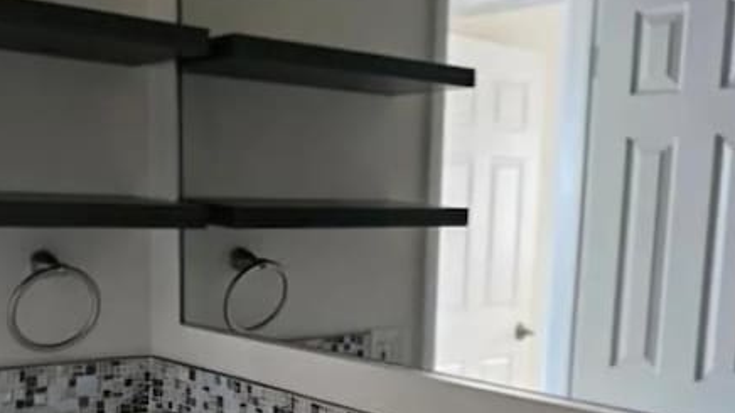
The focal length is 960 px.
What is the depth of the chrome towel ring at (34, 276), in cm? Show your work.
Opposite edges: (76, 265), (32, 352)
Physical size ≈ 17.5 cm
Apparent size = sqrt((76 - 32)^2 + (352 - 265)^2) = 97 px
Depth = focal length * physical size / apparent size = 960 * 17.5 / 97 = 173.2 cm
